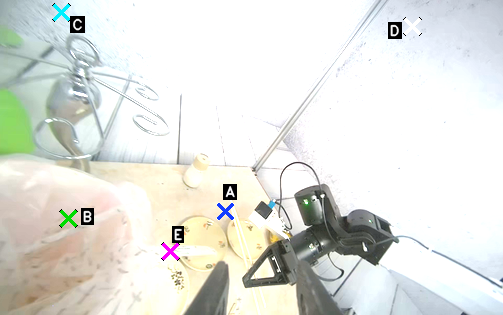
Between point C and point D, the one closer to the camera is point C.
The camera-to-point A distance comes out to 64.1 cm.
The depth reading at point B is 20.1 cm.
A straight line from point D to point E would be 90.8 cm long.
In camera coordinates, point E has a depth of 21.8 cm.
